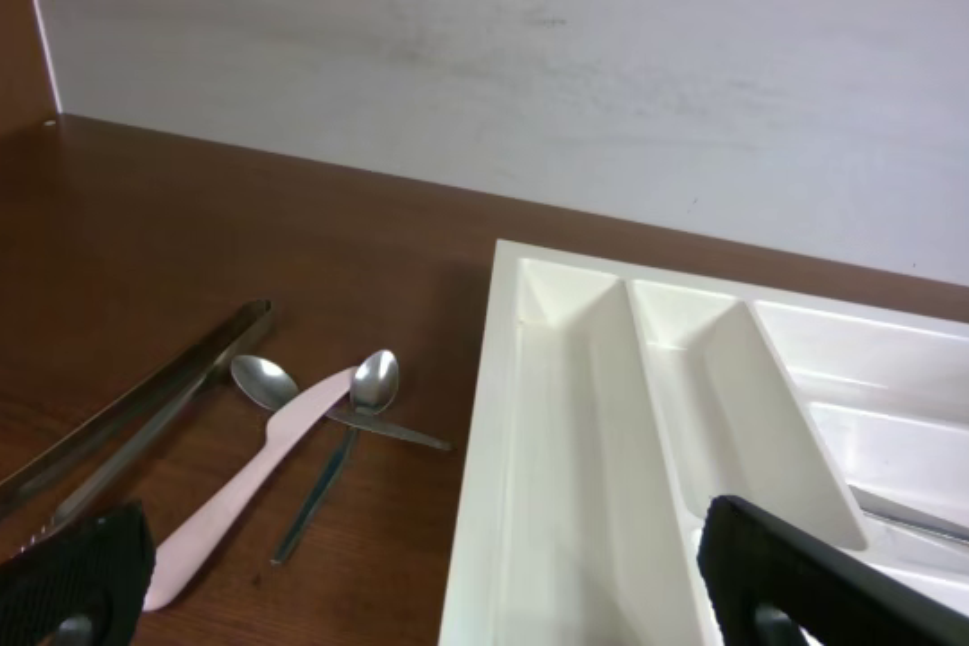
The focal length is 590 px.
1. If the robot collected items in top-down order as shown in the photo, which of the spoon at pixel (379, 375) or the pink knife at pixel (183, 549) would be collected earlier?
(a) the spoon
(b) the pink knife
a
2. If the photo is flipped horizontally, on which side of the pink knife at pixel (183, 549) would the spoon at pixel (379, 375) appear: left or right?
(a) left
(b) right
a
3. In a horizontally flipped copy of this photo, which side would the spoon at pixel (379, 375) be on compared with the pink knife at pixel (183, 549), left or right?
(a) right
(b) left
b
